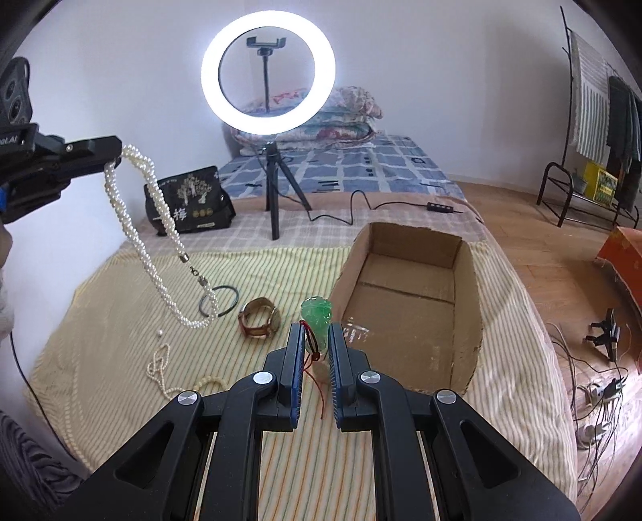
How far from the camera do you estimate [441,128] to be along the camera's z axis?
1317 millimetres

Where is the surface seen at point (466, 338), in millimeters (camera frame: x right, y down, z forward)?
(177, 84, 243)

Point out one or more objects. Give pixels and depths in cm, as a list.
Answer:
- bedspread (120,341): 30.9 cm
- watch (260,323): 33.3 cm
- jade pendant (317,317): 14.0 cm
- box (468,289): 28.5 cm

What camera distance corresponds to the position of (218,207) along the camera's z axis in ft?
1.731

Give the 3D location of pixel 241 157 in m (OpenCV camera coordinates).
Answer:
(-0.395, -0.582, 1.187)

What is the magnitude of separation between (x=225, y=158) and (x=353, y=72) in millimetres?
968

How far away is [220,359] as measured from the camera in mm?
288

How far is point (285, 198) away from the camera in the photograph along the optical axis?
64.1cm

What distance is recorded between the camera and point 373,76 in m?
1.185

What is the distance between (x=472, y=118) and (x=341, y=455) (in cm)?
188.0

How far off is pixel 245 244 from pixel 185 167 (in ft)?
2.042

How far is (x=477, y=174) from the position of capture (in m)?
1.456

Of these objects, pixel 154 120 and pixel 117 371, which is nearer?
pixel 117 371

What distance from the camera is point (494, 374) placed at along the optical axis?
0.746ft

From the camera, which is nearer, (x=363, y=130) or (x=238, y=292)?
(x=238, y=292)

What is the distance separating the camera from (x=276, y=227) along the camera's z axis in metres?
0.506

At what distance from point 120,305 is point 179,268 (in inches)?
5.96

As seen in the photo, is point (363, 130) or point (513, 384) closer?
point (513, 384)
